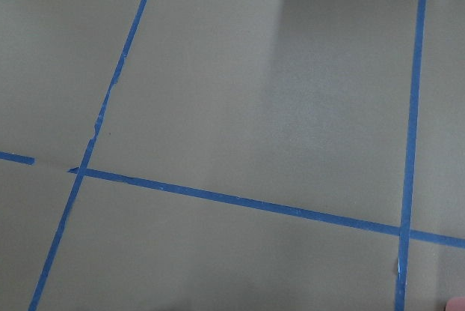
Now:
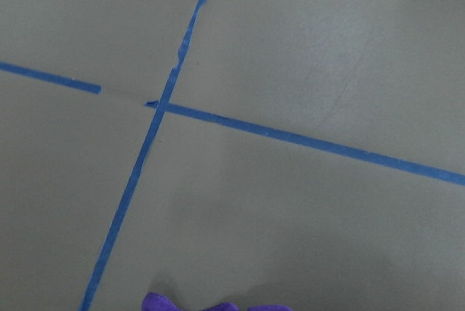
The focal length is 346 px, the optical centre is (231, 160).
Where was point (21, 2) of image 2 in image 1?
out of view
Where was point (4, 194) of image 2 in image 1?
out of view
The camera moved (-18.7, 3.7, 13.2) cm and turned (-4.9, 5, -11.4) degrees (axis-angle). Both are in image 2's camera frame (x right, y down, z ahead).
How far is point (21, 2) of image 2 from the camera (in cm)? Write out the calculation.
Same point in image 1: out of view, so can't triangulate
Depth ≈ 33.4 cm
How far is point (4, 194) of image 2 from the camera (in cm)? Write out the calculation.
Same point in image 1: out of view, so can't triangulate
Depth ≈ 29.3 cm
